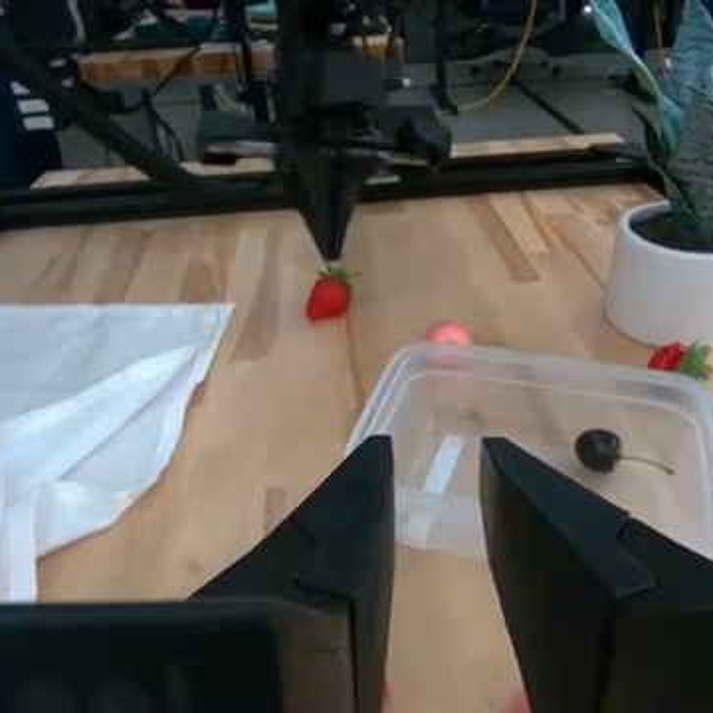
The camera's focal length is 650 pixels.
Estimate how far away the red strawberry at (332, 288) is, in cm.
52.0
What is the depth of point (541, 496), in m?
0.083
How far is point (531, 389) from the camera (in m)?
0.366
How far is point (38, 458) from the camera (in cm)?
36.0
